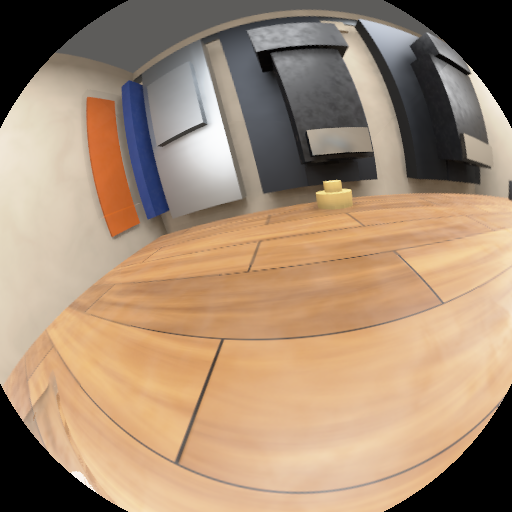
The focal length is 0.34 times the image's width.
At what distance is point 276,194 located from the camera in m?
1.20

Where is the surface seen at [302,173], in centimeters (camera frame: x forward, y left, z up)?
(94.4, -28.4, 50.3)

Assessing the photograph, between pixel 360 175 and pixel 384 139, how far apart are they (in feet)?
1.58

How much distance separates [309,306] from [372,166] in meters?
1.17

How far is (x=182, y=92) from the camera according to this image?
0.70 metres

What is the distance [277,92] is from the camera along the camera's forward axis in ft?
2.35

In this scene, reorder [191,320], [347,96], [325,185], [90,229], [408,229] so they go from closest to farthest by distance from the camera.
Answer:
[191,320] → [408,229] → [325,185] → [347,96] → [90,229]

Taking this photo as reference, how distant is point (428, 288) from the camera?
0.283 ft

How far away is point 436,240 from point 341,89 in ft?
2.93

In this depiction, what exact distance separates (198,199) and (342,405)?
1.25 m

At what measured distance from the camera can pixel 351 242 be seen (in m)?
0.19

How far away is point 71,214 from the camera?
1.890 feet

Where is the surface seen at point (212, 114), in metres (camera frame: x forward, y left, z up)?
(0.834, 0.284, 0.924)

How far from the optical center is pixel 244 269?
195 millimetres

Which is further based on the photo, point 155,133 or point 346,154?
point 155,133

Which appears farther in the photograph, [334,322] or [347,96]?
[347,96]

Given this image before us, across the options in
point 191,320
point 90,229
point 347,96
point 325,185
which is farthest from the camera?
point 90,229

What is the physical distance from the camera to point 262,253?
0.22 meters

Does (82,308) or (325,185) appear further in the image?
(325,185)

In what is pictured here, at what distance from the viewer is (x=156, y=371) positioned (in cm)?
8.7

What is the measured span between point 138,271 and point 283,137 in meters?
1.02

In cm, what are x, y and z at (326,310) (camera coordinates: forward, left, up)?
(11.0, -4.9, -3.8)

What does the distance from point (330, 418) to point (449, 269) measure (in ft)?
0.55
